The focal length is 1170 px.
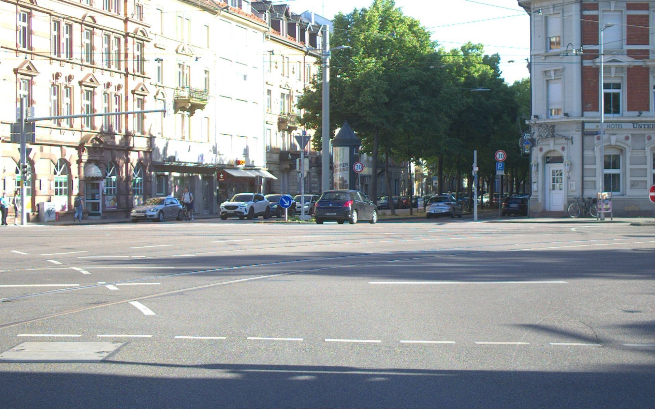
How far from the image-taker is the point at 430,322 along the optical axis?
12.5 meters

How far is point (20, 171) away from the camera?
60.2 meters

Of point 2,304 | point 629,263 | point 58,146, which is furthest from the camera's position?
point 58,146

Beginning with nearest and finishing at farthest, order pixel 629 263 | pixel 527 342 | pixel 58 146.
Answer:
pixel 527 342 < pixel 629 263 < pixel 58 146

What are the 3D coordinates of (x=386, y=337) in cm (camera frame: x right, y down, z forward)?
(59, 131, 1126)

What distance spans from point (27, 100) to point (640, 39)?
31.3 metres

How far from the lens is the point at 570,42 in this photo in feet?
211

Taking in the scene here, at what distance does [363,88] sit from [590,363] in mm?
58614

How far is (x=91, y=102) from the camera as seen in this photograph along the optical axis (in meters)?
68.0

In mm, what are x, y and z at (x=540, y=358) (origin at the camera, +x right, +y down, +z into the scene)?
(1853, 1353, 10080)

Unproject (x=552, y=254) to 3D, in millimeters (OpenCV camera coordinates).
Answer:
(4535, 1068, 23348)

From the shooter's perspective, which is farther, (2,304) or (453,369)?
(2,304)

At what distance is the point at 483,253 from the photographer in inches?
931

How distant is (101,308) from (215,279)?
14.0ft

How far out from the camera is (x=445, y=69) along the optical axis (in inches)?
2714

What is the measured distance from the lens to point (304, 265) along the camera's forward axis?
2023cm

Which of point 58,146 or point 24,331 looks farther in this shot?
point 58,146

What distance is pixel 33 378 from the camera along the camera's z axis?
8549 mm

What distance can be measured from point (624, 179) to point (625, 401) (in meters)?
51.3

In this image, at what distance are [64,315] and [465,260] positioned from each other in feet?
34.9

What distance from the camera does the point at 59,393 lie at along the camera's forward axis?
26.3 feet

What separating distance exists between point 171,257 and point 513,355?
13.1 meters

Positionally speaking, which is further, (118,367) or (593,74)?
(593,74)
